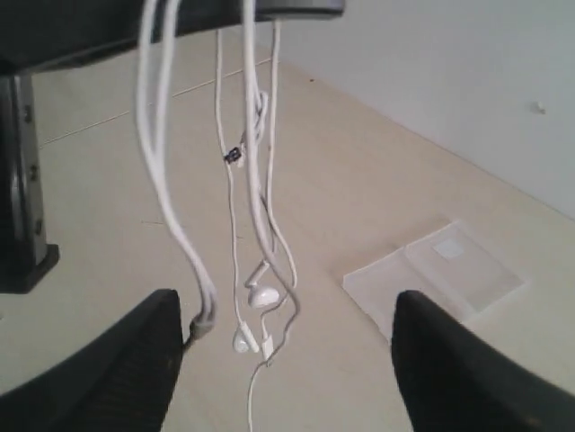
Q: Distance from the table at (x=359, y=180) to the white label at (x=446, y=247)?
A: about 159 mm
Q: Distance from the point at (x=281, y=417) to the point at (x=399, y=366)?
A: about 333 mm
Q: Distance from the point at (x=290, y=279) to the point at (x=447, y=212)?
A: about 237 mm
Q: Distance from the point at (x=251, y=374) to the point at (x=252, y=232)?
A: about 188 mm
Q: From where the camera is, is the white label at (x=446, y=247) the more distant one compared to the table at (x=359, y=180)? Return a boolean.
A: false
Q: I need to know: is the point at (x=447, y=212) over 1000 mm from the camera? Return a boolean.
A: false
